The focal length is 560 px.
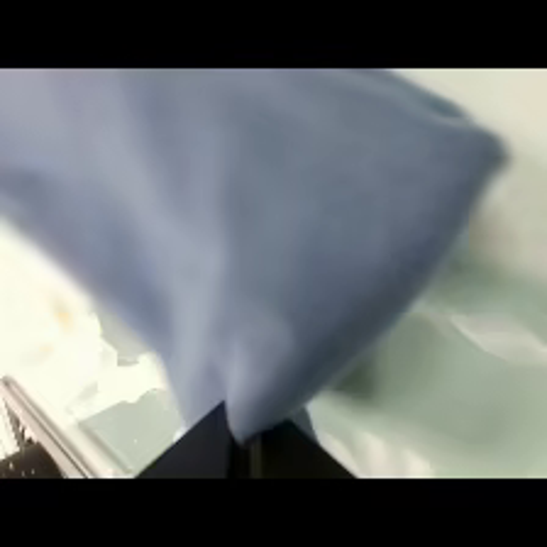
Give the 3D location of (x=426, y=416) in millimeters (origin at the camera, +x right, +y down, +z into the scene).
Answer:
(62, 37, 185)

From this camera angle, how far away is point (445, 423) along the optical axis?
0.585ft

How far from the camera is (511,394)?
154 mm

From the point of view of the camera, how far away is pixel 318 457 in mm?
140

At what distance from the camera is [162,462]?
13.9cm

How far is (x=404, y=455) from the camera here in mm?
200

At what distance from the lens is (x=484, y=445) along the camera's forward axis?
0.169 m

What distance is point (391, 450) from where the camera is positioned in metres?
0.205

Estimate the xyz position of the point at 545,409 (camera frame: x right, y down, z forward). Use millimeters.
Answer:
(81, 28, 148)

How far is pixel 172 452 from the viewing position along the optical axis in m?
0.143

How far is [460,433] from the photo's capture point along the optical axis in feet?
0.573
